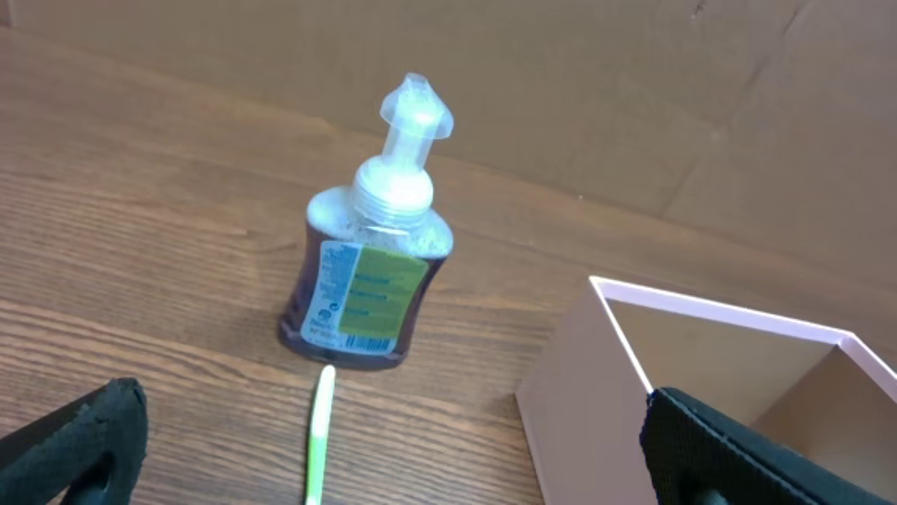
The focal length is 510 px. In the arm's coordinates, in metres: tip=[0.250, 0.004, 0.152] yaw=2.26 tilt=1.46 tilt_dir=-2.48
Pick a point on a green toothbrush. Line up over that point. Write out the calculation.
Green toothbrush: pixel (325, 386)
Spot straight below the gripper: below the image
Error right in the image ≈ 0.005 m
Error up in the image ≈ 0.128 m
Image right, in the arm's axes = (cos(yaw), sin(yaw)) = (cos(2.26), sin(2.26)) = (-0.636, 0.772)
Image up, in the arm's axes = (-sin(yaw), cos(yaw)) = (-0.772, -0.636)
Move = error right × image right + error up × image up = 0.005 × (-0.636, 0.772) + 0.128 × (-0.772, -0.636) = (-0.102, -0.078) m
New position = tip + move = (0.250, 0.004) + (-0.102, -0.078) = (0.148, -0.074) m
Distance to move = √((-0.102)² + (-0.078)²) = 0.128 m
Lined up before moving (within 0.02 m)? 0.128 ≥ 0.02, so no
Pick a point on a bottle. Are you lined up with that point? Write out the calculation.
Bottle: pixel (377, 232)
Spot straight below the gripper: below the image
Error right in the image ≈ 0.007 m
Error up in the image ≈ 0.152 m
Image right, in the arm's axes = (cos(yaw), sin(yaw)) = (cos(2.26), sin(2.26)) = (-0.636, 0.772)
Image up, in the arm's axes = (-sin(yaw), cos(yaw)) = (-0.772, -0.636)
Move = error right × image right + error up × image up = 0.007 × (-0.636, 0.772) + 0.152 × (-0.772, -0.636) = (-0.122, -0.091) m
New position = tip + move = (0.250, 0.004) + (-0.122, -0.091) = (0.128, -0.087) m
Distance to move = √((-0.122)² + (-0.091)²) = 0.152 m
Lined up (within 0.02 m)? 0.152 ≥ 0.02, so no
